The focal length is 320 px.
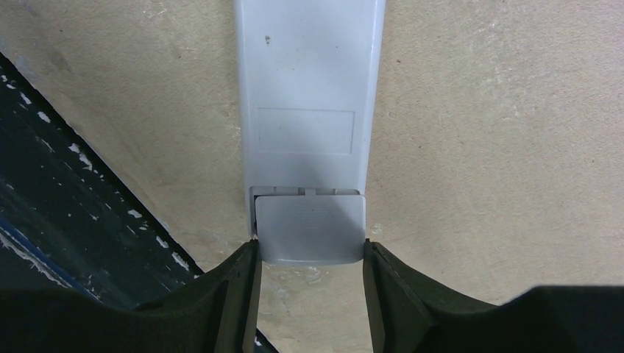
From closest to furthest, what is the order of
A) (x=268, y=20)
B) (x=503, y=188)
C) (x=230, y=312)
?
(x=230, y=312)
(x=268, y=20)
(x=503, y=188)

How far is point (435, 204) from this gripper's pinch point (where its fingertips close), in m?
0.065

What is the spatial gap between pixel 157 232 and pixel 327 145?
0.104 m

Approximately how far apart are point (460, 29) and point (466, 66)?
0.015m

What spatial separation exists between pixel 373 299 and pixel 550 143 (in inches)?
4.50

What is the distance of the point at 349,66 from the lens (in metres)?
0.119

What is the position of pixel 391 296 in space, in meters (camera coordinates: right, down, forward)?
(0.020, 0.031, 0.086)

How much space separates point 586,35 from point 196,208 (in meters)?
0.191

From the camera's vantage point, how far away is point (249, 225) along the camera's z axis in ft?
0.481

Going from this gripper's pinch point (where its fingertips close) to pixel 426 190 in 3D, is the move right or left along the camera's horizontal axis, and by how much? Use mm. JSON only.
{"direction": "right", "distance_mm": 56}

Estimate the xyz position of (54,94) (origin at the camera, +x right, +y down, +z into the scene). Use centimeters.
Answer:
(-11.6, -3.8, 13.9)

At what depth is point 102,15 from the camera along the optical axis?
12.6 centimetres

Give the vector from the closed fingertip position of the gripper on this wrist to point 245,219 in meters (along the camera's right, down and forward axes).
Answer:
(-0.036, -0.006, 0.019)

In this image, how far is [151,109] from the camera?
0.142m

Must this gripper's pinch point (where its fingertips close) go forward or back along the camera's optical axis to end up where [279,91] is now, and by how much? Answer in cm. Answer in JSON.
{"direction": "back", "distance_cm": 2.7}

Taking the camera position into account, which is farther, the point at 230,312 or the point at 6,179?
the point at 6,179

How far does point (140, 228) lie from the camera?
166 millimetres

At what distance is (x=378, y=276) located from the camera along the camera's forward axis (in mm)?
103

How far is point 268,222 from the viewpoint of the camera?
140 mm

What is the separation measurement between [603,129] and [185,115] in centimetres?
19.2

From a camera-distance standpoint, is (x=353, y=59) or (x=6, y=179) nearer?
(x=353, y=59)

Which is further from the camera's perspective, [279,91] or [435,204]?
[435,204]

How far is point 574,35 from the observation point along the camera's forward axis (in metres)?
0.130

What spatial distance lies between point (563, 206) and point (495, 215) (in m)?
0.035

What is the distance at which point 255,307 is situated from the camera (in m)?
0.115

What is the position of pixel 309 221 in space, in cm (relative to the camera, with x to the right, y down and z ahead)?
(-0.4, 1.8, 14.1)

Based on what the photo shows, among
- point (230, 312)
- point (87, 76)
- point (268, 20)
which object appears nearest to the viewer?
point (230, 312)
